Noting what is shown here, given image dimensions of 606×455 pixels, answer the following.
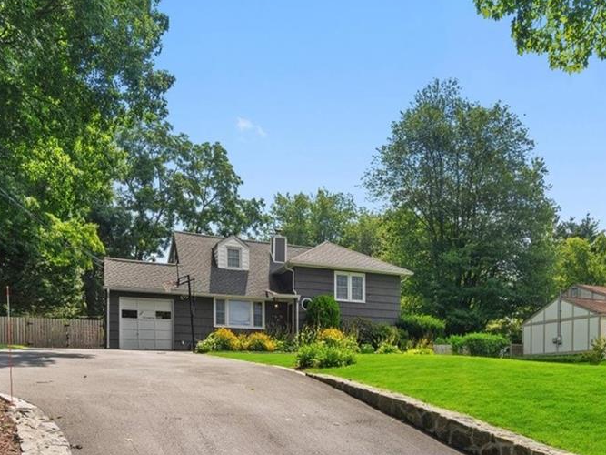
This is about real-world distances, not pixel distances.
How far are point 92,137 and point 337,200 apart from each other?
123 ft

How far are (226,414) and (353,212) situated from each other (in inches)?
1981

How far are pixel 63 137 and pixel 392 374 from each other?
13.2 m

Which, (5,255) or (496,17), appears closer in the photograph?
(496,17)

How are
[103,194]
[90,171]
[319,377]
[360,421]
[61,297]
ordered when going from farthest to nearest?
[61,297] > [103,194] > [90,171] > [319,377] > [360,421]

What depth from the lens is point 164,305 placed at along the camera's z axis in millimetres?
25500

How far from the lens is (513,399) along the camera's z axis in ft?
28.1

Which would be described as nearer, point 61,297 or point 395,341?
point 395,341

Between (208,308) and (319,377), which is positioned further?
(208,308)

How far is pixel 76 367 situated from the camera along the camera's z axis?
12814 mm

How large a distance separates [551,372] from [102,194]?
84.1ft

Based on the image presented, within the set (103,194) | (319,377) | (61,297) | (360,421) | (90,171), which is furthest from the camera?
(61,297)

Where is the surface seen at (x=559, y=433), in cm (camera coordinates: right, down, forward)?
(286, 229, 690)

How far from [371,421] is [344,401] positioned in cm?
117

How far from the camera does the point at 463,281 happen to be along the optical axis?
40708mm

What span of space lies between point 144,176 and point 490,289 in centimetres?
2383

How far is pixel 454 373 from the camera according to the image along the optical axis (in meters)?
11.0

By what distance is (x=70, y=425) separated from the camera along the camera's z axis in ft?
24.0

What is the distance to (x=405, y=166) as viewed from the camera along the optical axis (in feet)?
141

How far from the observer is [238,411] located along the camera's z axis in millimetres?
8562

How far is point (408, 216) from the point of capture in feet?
142

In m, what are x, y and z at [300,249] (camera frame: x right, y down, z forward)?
(-0.13, 1.10, 30.81)

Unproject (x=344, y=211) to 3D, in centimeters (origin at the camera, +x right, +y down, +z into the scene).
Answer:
(389, -148, 5756)
